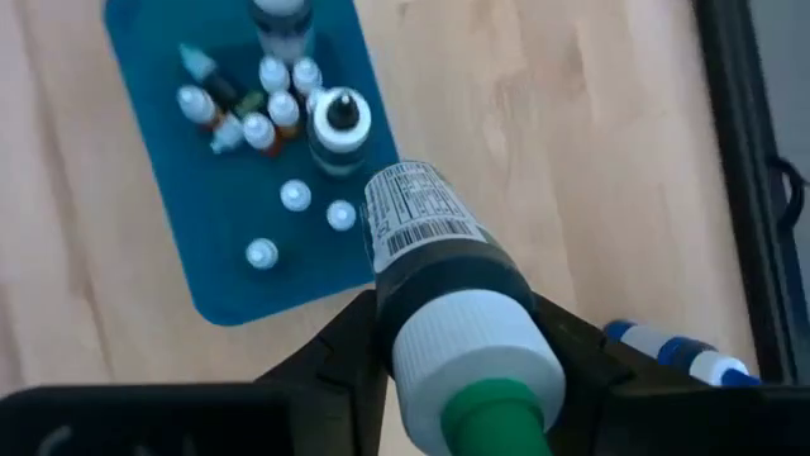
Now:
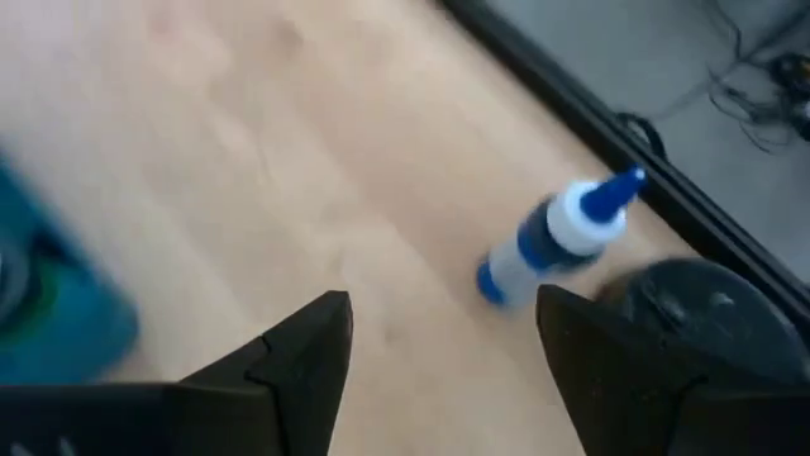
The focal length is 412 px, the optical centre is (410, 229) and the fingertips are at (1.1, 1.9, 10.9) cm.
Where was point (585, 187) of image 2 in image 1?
[734, 364]
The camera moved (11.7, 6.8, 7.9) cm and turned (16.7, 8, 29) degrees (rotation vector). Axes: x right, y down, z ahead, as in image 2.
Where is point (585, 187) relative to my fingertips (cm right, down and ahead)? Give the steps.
In image 1: (734, 364)
Lens distortion: small
Corrected for the turn = (734, 364) rotated by (-16.7, -8, -29) degrees = (723, 318)
Shift in x = 723 - 585 = 138 px
Pixels from centre = 723 - 410 = 313 px
Depth = (focal length * move right - pixels from centre * move ahead) / shift = (412 * 11.7 - 313 * 7.9) / 138 = (4820.4 - 2472.7) / 138 = 2347.7 / 138 = 17.0 cm
Right of the camera = (x - centre x) * depth / focal length = (585 - 410) * 17.0 / 412 = 7.2 cm
Down from the camera = (y - centre y) * depth / focal length = (187 - 229) * 17.0 / 412 = -1.7 cm
From the fingertips = (right, down, depth) - fingertips = (7.2, -1.7, 17.0) - (1.1, 1.9, 10.9) = (6.1, -3.6, 6.1) cm
Between the fingers? no
